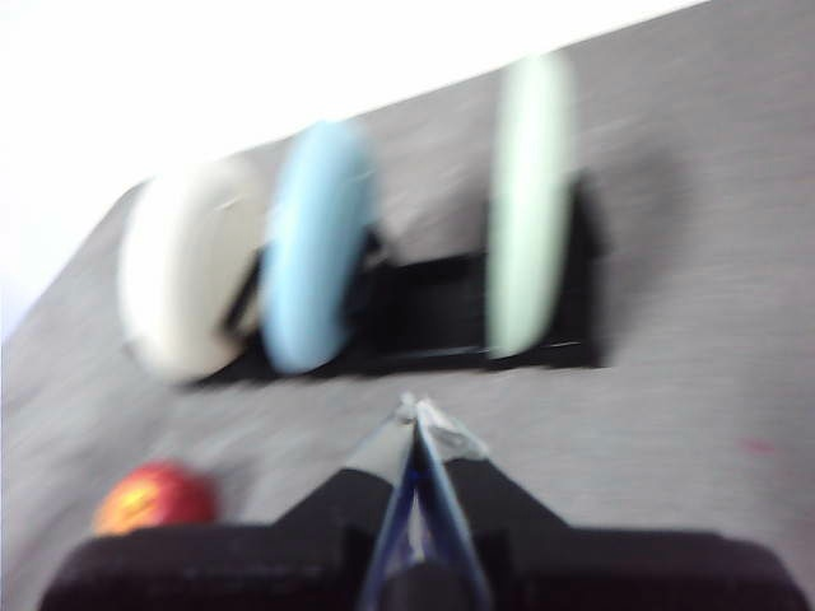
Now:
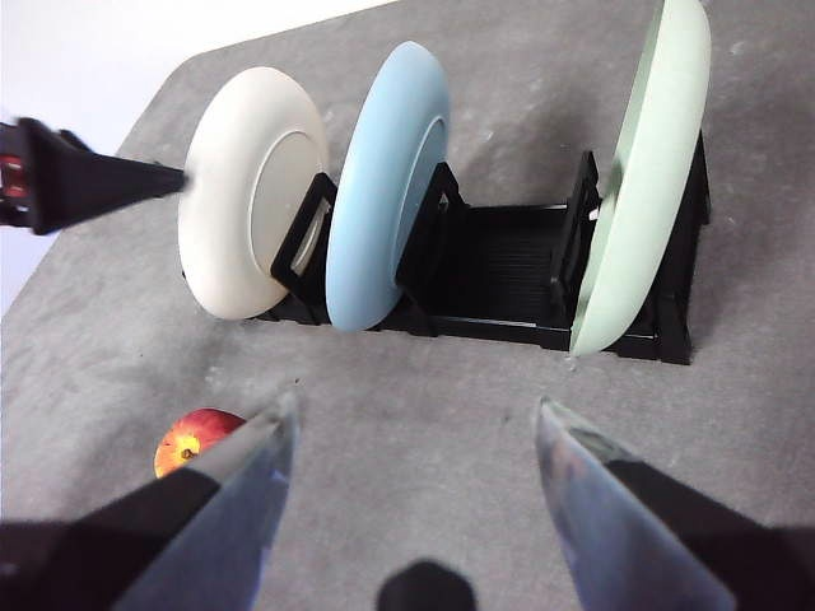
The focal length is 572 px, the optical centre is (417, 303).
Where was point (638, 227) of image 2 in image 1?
[532, 220]
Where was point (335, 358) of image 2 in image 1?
[286, 411]
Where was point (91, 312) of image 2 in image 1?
[33, 407]
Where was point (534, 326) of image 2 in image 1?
[466, 351]
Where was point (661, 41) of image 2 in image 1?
[531, 79]
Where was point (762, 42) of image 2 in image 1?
[633, 118]
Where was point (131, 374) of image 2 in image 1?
[77, 457]
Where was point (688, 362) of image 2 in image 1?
[604, 364]
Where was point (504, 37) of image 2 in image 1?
[426, 134]
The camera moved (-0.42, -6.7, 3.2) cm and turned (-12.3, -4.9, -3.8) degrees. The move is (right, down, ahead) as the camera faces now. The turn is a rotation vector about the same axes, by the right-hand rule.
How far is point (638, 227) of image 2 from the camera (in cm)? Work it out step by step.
In image 1: (532, 220)
Lens distortion: small
Corrected for the turn = (532, 220) rotated by (12.3, 4.9, 3.8) degrees = (602, 95)
Shift in y = 95 - 227 = -132 px
Pixels from centre = 95 - 303 = -208 px
Depth = (focal length · move down - pixels from centre · move ahead) / shift = (572 · (-6.7) - (-208) · 3.2) / (-132) = (-3832.4 - (-665.6)) / (-132) = -3166.8 / (-132) = 24.0 cm
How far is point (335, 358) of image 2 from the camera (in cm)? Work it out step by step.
In image 1: (286, 411)
Lens distortion: small
Corrected for the turn = (286, 411) rotated by (12.3, 4.9, 3.8) degrees = (336, 279)
Shift in y = 279 - 358 = -79 px
Pixels from centre = 279 - 303 = -24 px
Depth = (focal length · move down - pixels from centre · move ahead) / shift = (572 · (-6.7) - (-24) · 3.2) / (-79) = (-3832.4 - (-76.8)) / (-79) = -3755.6 / (-79) = 47.5 cm
